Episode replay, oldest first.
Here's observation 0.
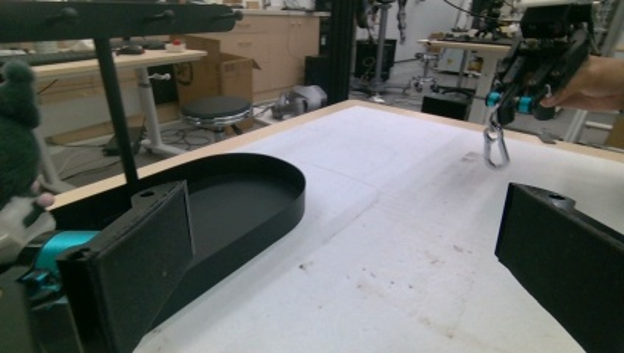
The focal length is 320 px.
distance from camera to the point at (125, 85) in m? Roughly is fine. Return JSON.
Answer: {"estimate_m": 1.8}
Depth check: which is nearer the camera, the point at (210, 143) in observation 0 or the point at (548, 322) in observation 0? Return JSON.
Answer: {"estimate": "point at (548, 322) in observation 0"}
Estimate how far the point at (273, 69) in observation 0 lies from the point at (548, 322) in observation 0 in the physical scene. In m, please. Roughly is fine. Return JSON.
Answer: {"estimate_m": 3.2}
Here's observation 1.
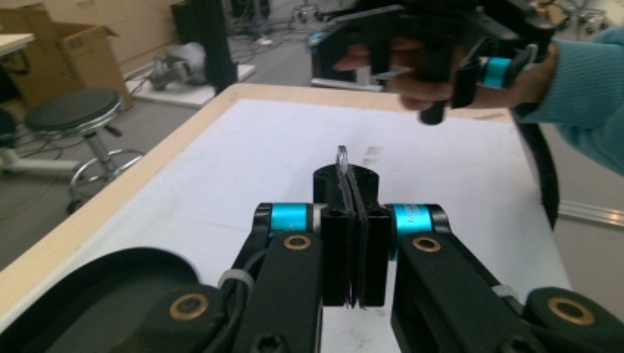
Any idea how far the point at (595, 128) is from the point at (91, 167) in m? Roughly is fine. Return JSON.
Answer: {"estimate_m": 1.8}
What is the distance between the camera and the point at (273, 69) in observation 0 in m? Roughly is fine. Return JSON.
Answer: {"estimate_m": 3.2}
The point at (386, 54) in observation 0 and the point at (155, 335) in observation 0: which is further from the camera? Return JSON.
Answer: {"estimate": "point at (386, 54) in observation 0"}
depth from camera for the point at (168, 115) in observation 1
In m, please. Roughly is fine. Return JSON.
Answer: {"estimate_m": 2.1}
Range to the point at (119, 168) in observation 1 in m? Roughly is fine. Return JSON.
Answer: {"estimate_m": 1.4}
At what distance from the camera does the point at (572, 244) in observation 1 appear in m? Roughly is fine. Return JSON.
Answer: {"estimate_m": 1.0}
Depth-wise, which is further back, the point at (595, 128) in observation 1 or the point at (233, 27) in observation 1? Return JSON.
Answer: {"estimate": "point at (233, 27) in observation 1"}
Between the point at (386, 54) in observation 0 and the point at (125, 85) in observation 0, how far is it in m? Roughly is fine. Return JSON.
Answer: {"estimate_m": 3.1}
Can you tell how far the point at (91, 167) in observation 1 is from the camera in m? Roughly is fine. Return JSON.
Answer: {"estimate_m": 1.5}
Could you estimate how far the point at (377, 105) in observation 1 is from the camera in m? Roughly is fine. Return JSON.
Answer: {"estimate_m": 0.6}
